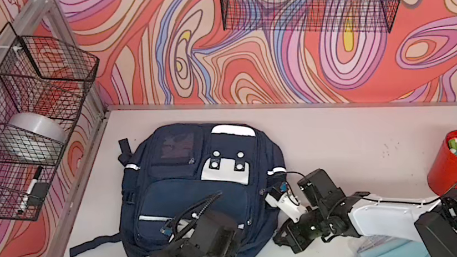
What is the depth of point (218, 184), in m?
0.95
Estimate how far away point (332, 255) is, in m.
0.93
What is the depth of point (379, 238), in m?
0.95
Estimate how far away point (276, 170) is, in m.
1.02
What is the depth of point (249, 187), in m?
0.95
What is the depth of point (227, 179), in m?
0.95
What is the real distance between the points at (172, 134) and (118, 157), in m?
0.16
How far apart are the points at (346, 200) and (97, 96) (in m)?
0.84
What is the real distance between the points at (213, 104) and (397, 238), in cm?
67.4
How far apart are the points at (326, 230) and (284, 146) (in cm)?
37.3
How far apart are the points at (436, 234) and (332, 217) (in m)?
0.26
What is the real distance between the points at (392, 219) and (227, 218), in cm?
27.0
